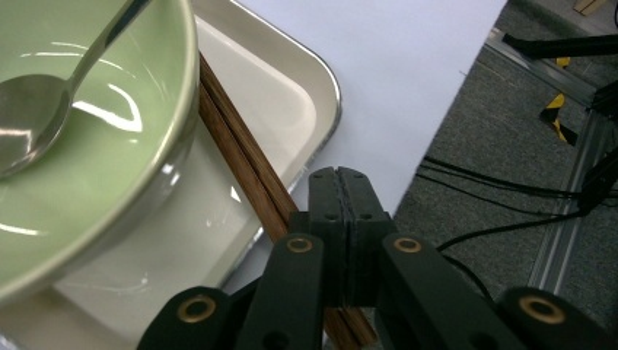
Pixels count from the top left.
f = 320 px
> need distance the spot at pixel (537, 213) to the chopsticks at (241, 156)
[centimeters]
Best guess: 98.0 cm.
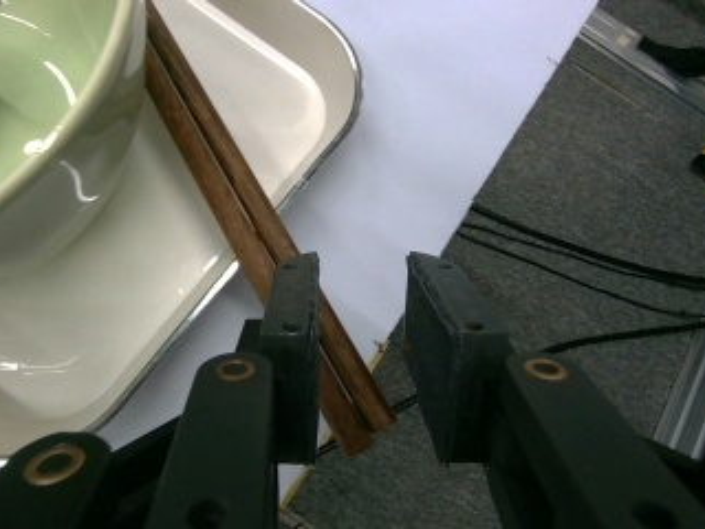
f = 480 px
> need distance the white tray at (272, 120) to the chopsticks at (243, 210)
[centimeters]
Best guess: 4.5 cm.
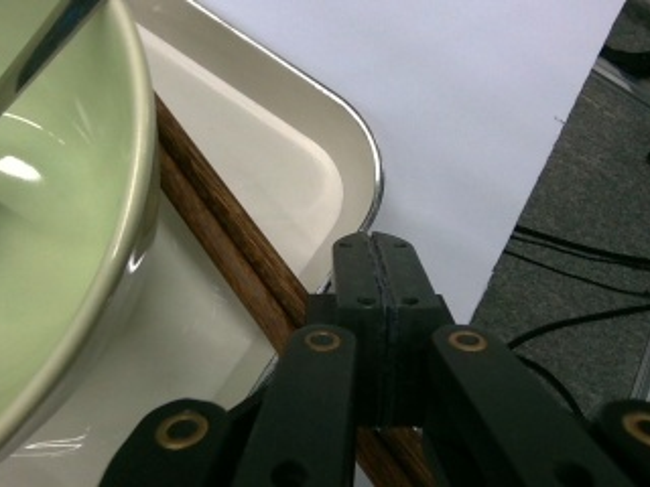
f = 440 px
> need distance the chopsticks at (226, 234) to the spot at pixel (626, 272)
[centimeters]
Best guess: 96.5 cm.
